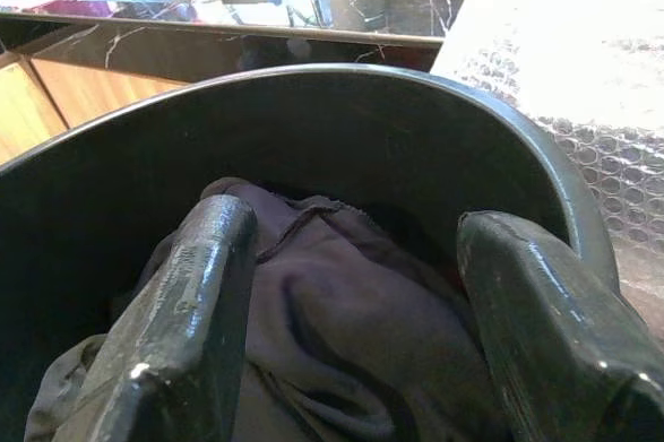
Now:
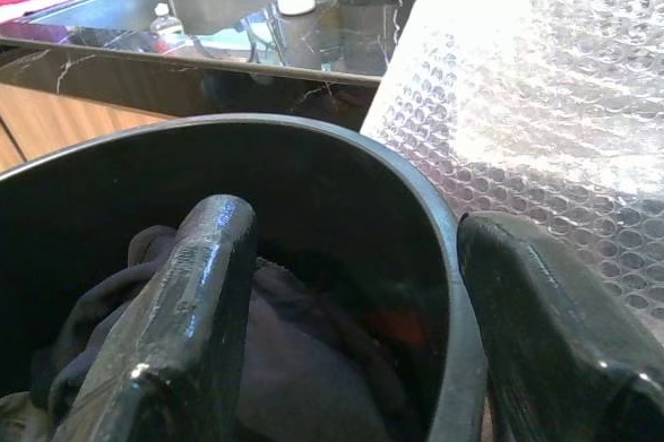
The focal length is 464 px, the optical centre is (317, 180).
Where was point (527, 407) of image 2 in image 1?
on the gripper
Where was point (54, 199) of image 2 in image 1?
[128, 151]
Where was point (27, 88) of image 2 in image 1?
[76, 65]
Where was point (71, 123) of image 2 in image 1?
[117, 96]
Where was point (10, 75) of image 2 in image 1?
[60, 52]
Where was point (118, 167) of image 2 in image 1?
[188, 119]
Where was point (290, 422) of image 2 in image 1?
[382, 350]
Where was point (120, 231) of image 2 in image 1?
[188, 183]
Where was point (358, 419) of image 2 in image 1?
[450, 350]
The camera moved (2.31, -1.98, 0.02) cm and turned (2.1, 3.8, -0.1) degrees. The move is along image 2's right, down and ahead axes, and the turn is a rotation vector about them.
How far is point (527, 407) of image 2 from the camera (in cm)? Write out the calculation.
Match in image 1: it moves with the camera, so can't triangulate
Depth by eye ≈ 7.2 cm
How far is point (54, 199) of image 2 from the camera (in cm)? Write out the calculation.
Match in image 1: (128, 151)
Lens distortion: small
With the camera's turn undone = (128, 151) rotated by (-2.1, -3.8, 0.1) degrees = (91, 167)
Parallax in x = 91 - 54 = 37 px
Pixels from centre = 91 - 317 = -226 px
Depth = (focal length × move right - pixels from centre × move ahead) / parallax = (464 × 2.31 - (-226) × 0.02) / 37 = (1071.84 - (-4.52)) / 37 = 1076.36 / 37 = 29.1 cm
